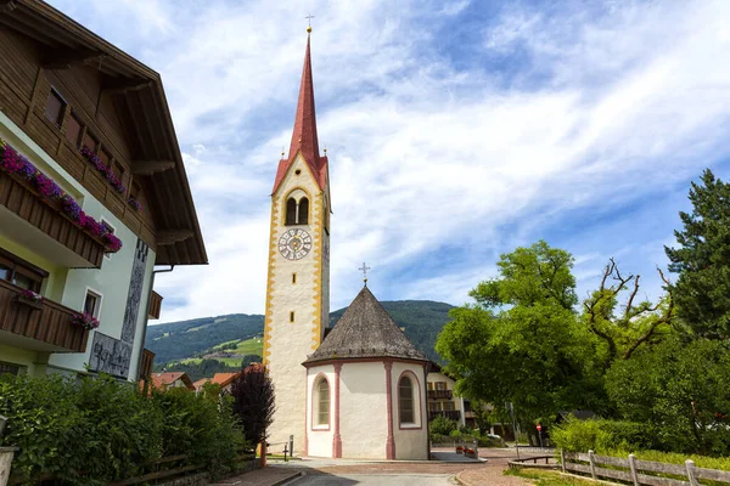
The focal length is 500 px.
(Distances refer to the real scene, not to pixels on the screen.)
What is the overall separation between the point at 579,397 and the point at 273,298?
19929mm

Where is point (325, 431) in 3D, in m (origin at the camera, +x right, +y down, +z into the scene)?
(-2.13, 10.18, 26.86)

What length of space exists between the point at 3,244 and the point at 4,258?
30cm

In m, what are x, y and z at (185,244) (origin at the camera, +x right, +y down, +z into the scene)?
(-7.15, 0.07, 19.89)

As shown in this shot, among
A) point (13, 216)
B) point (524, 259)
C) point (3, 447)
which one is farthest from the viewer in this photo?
point (524, 259)

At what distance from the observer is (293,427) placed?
3067 cm

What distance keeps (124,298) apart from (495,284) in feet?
74.6

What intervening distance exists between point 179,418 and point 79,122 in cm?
839

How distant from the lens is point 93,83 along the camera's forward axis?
14477 mm

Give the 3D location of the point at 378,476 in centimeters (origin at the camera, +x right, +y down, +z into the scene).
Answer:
(48, 808, 1722)

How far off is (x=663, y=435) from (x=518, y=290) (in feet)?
50.1

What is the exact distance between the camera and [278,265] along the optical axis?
35406 millimetres

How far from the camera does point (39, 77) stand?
11891 mm

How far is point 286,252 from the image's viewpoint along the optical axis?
35688mm

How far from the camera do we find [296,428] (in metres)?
30.6

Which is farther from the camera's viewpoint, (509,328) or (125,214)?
(509,328)

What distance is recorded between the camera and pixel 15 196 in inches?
395

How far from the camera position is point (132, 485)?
10039mm

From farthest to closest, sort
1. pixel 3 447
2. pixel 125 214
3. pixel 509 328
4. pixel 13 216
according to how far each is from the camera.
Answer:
pixel 509 328 → pixel 125 214 → pixel 13 216 → pixel 3 447

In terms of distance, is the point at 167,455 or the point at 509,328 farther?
the point at 509,328

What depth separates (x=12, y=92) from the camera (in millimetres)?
10773

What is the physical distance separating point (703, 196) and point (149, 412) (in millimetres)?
23926
